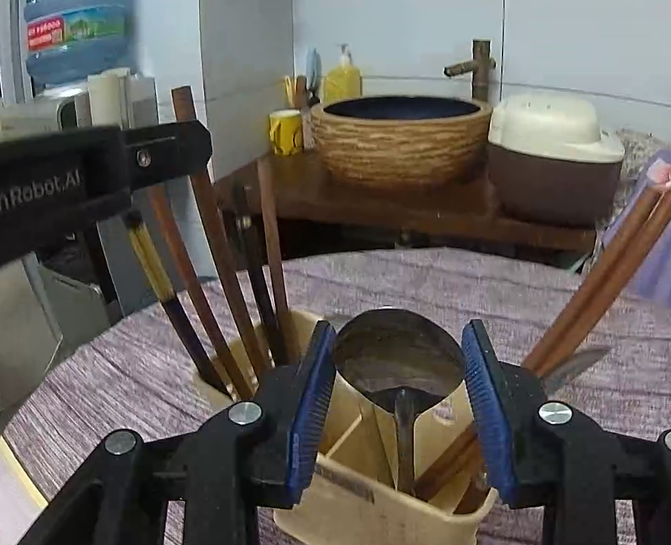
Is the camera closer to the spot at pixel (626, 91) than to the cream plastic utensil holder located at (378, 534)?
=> no
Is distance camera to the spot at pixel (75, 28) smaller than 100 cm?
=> yes
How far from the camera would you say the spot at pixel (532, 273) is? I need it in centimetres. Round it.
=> Approximately 50 cm.
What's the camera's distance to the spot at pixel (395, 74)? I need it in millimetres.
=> 1045 mm.
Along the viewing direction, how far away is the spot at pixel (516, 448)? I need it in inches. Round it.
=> It's 3 in away.
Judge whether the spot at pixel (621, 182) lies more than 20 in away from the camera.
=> yes
